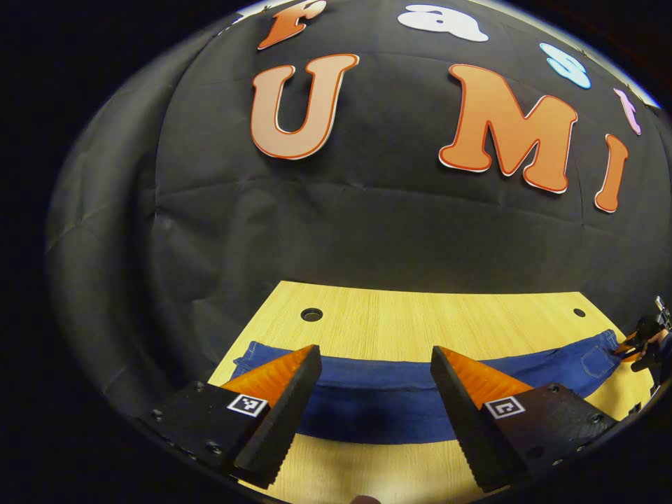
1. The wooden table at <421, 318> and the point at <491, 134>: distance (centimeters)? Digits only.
55.0
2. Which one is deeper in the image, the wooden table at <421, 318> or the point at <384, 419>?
wooden table at <421, 318>
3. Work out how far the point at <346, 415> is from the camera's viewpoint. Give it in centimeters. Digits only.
27.8
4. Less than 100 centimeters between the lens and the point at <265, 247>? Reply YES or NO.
YES
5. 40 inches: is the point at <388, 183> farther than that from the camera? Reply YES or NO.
NO
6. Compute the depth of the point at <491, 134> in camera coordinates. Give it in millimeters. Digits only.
336
